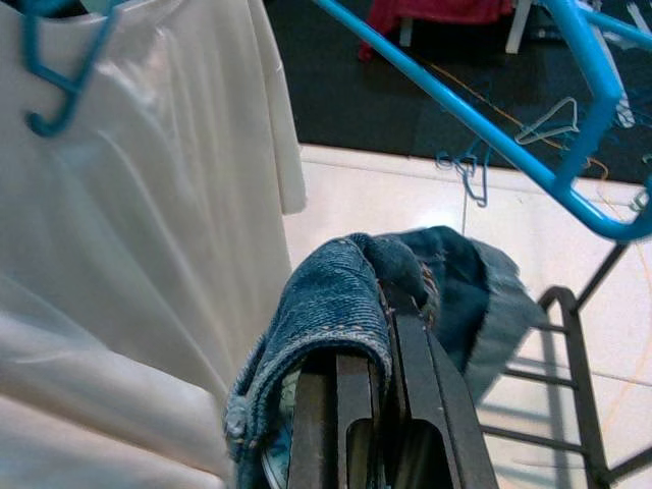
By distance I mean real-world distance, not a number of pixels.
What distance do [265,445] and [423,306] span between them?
6.3 cm

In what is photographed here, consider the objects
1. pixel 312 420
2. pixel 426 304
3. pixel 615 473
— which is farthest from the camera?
pixel 615 473

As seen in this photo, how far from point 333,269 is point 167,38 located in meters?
0.282

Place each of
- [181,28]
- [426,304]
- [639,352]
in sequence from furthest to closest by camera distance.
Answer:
1. [639,352]
2. [181,28]
3. [426,304]

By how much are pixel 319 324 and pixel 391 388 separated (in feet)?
0.056

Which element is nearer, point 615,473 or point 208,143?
point 208,143

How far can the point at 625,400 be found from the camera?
76.8 cm

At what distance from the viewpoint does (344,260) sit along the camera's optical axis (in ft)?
0.323

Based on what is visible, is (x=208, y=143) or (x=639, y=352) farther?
(x=639, y=352)

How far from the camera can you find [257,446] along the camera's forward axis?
79 millimetres

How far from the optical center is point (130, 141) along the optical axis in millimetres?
299

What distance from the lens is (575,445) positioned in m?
0.627

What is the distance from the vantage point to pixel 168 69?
0.306 metres

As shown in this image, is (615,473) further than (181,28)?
Yes

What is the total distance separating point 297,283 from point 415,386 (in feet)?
0.129

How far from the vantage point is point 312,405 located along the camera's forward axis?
6.7 cm

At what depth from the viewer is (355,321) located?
0.076 meters

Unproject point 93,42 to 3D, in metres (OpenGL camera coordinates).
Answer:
(-0.145, 0.122, -0.252)

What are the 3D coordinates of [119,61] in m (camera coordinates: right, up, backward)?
(-0.139, 0.119, -0.272)

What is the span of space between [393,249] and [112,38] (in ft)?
0.822

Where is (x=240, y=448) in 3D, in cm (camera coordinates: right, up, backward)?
(-1.7, -4.2, -8.2)

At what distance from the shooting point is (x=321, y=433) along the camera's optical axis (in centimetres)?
6.3

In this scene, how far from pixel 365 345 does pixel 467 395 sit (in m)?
0.020
